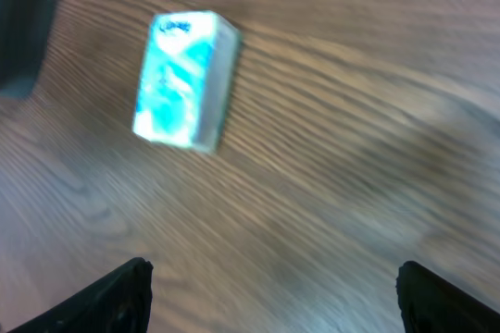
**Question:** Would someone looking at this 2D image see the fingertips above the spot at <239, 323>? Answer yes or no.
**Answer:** Yes

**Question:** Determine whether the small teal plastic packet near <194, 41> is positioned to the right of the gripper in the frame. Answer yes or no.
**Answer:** No

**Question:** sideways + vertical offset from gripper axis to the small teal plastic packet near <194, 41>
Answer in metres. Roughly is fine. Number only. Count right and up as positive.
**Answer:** (-0.05, 0.07)

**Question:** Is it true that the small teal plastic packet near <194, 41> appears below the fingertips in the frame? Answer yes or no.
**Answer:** No

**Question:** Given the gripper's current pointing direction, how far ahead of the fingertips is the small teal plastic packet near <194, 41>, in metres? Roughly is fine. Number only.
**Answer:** 0.10

